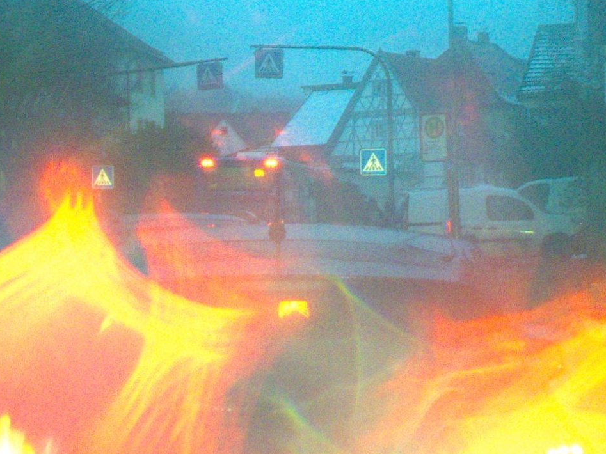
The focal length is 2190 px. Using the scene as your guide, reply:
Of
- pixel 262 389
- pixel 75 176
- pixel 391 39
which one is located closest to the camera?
pixel 262 389

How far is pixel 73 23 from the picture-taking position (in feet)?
157

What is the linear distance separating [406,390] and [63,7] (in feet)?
142

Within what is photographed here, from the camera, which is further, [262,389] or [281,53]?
[281,53]

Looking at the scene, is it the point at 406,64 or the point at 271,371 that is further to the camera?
the point at 406,64

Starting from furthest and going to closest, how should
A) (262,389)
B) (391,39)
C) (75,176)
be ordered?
(75,176) → (391,39) → (262,389)

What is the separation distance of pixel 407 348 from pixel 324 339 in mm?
194

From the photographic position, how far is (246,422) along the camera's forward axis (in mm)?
4877

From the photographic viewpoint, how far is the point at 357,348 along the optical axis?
5024 millimetres

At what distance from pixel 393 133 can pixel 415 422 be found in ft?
192

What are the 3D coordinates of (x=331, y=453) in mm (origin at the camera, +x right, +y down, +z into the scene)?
(65, 504, 4911)

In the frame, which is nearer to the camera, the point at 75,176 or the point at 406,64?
the point at 406,64

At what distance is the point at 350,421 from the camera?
16.3 ft

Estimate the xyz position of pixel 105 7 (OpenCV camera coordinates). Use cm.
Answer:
(-432, -474, 4783)

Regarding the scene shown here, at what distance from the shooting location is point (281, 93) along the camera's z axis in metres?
63.3

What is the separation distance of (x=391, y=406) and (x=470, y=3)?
29147mm

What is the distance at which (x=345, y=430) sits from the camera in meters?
4.88

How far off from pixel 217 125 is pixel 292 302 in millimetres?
67628

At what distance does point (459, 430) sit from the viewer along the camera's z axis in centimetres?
493

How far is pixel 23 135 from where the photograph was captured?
6379cm

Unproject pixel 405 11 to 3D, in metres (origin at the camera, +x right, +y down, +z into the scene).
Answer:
(2.95, -6.15, 63.14)

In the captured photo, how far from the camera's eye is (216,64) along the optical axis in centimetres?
7049

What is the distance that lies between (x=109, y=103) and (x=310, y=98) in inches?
443
